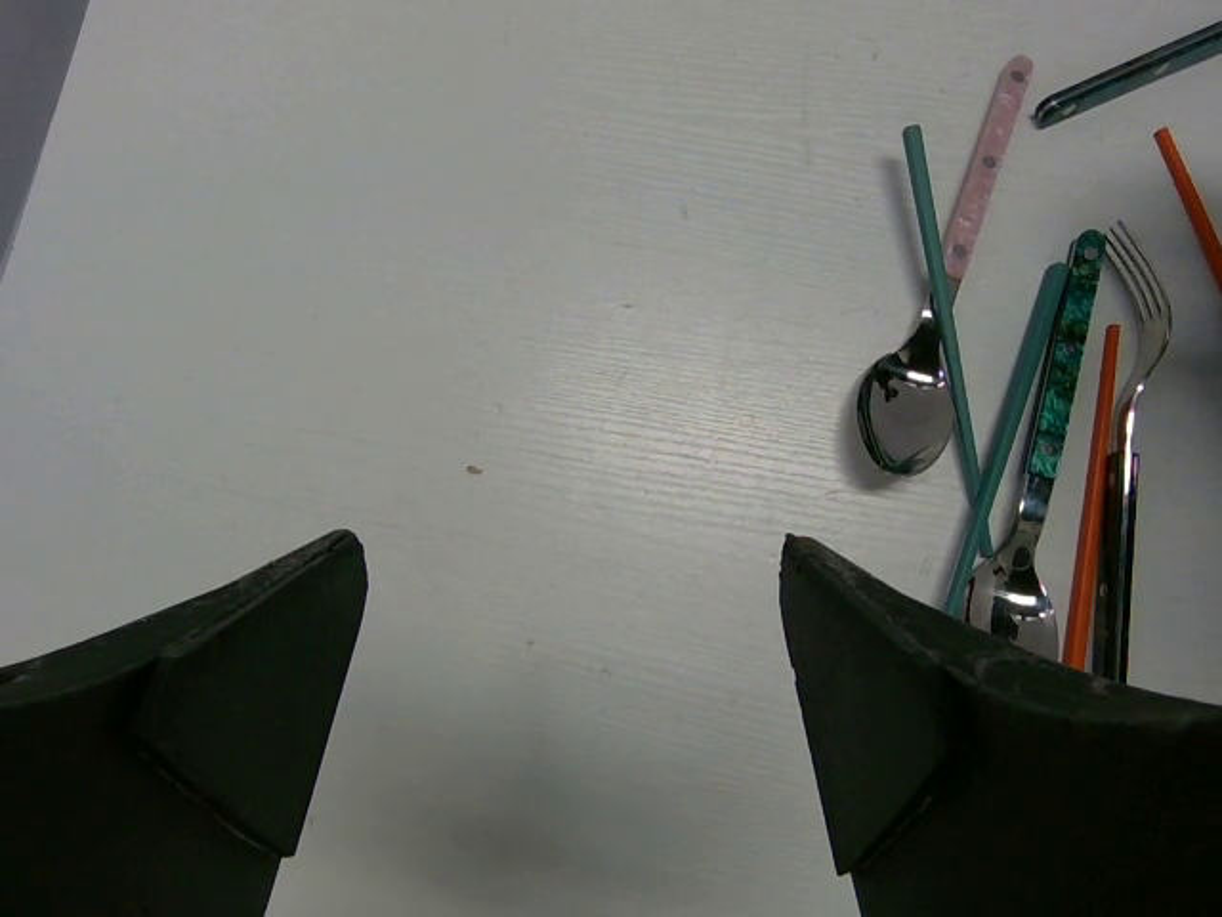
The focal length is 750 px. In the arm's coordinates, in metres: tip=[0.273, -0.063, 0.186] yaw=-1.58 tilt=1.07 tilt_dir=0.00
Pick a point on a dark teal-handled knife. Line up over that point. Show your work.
Dark teal-handled knife: pixel (1127, 77)
Where the gripper would land: (594, 578)
Error right in the image ≈ 0.242 m
Error up in the image ≈ 0.224 m
Image right, in the arm's axes = (cos(yaw), sin(yaw)) = (cos(-1.58), sin(-1.58)) = (-0.009, -1.000)
Image up, in the arm's axes = (-sin(yaw), cos(yaw)) = (1.000, -0.009)
Move = error right * image right + error up * image up = 0.242 * (-0.009, -1.000) + 0.224 * (1.000, -0.009) = (0.222, -0.244) m
Goal = tip + move = (0.273, -0.063) + (0.222, -0.244) = (0.495, -0.307) m
Distance to move = sqrt(0.222^2 + (-0.244)^2) = 0.330 m
Lined up before moving (within 0.02 m)? 0.330 >= 0.02, so no
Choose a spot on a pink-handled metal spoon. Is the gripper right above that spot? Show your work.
Pink-handled metal spoon: pixel (978, 182)
Where the gripper would land: (594, 578)
Error right in the image ≈ 0.172 m
Error up in the image ≈ 0.176 m
Image right, in the arm's axes = (cos(yaw), sin(yaw)) = (cos(-1.58), sin(-1.58)) = (-0.009, -1.000)
Image up, in the arm's axes = (-sin(yaw), cos(yaw)) = (1.000, -0.009)
Move = error right * image right + error up * image up = 0.172 * (-0.009, -1.000) + 0.176 * (1.000, -0.009) = (0.174, -0.174) m
Goal = tip + move = (0.273, -0.063) + (0.174, -0.174) = (0.447, -0.237) m
Distance to move = sqrt(0.174^2 + (-0.174)^2) = 0.246 m
Lined up (within 0.02 m)? 0.246 >= 0.02, so no
